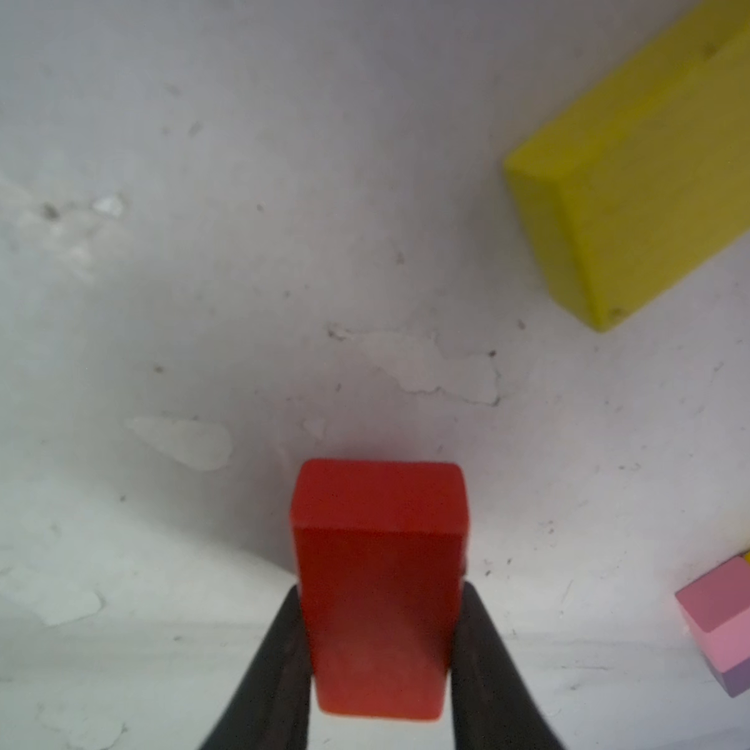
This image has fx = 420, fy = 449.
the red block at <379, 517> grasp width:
1.1 inches
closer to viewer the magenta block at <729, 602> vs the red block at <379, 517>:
the red block
